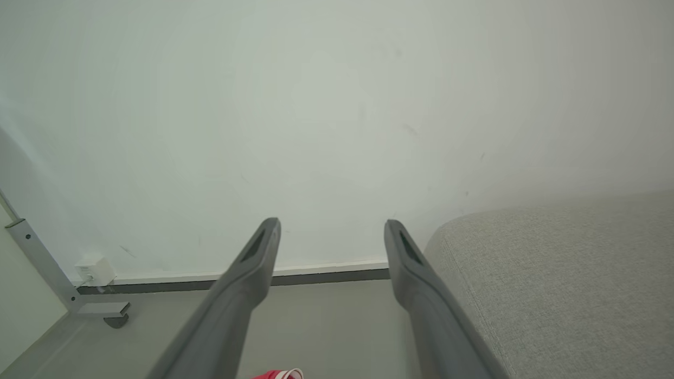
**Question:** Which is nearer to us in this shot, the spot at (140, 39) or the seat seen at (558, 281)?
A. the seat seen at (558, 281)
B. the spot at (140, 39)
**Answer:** A

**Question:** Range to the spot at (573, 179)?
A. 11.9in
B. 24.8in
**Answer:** B

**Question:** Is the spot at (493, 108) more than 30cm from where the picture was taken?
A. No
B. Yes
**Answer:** B

